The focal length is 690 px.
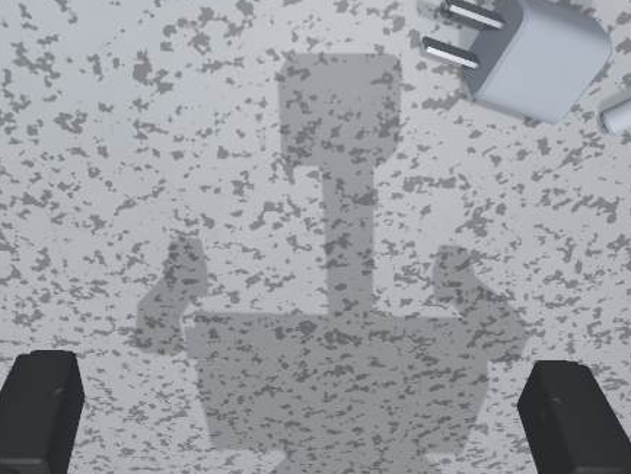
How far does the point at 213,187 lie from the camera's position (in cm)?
23.2

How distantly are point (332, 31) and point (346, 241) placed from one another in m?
0.084

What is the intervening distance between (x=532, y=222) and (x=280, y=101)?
103mm

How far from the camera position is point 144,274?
26.0cm

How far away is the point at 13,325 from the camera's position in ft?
0.908

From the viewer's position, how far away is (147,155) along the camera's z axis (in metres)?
0.221

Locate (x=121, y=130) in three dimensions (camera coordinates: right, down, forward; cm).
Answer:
(-6.1, -3.4, 21.4)

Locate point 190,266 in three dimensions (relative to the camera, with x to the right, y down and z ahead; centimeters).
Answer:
(-4.7, 1.1, 25.7)

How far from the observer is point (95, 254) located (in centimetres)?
25.1

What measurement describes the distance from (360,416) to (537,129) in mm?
169

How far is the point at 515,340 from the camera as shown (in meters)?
0.296

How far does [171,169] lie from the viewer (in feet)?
0.741

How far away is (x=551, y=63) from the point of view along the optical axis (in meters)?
0.182
